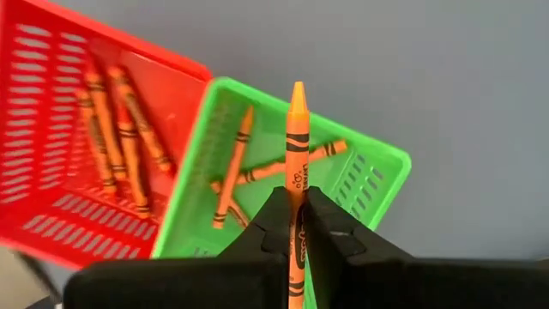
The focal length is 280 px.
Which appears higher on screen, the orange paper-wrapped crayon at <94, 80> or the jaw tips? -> The orange paper-wrapped crayon at <94, 80>.
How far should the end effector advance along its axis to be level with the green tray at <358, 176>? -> 72 millimetres.
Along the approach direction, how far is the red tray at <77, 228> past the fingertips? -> 72 millimetres.
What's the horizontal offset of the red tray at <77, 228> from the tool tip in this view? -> Left 152 millimetres.
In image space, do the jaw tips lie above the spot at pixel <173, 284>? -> Yes.
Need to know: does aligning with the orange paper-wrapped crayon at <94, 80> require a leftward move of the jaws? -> Yes.
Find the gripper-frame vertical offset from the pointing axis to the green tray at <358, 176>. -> Down 24 millimetres.
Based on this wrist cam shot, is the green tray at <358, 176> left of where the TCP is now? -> No.
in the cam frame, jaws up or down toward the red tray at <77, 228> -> Down.
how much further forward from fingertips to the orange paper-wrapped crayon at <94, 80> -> 100 millimetres.
